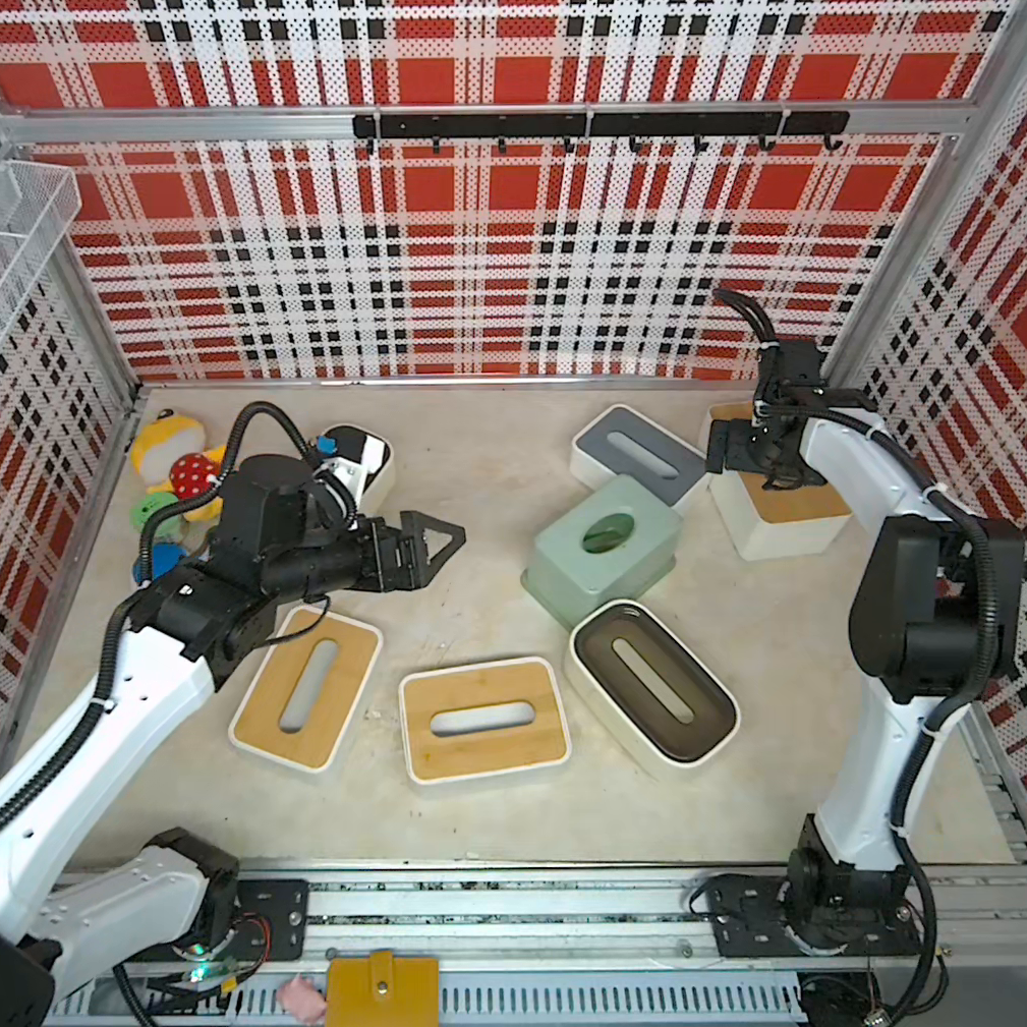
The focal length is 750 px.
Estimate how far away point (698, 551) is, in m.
1.029
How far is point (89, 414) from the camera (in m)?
1.176
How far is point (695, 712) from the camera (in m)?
0.823
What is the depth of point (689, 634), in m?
0.952
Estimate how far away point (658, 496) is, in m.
0.974
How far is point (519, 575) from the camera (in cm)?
100.5
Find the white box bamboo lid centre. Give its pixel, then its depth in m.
(504, 716), 0.873 m
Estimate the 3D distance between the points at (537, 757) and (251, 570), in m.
0.411
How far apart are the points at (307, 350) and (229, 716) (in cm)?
62.8
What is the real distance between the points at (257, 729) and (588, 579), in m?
0.417
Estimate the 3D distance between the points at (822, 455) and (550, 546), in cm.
34.2
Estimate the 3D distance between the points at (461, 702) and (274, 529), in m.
0.381
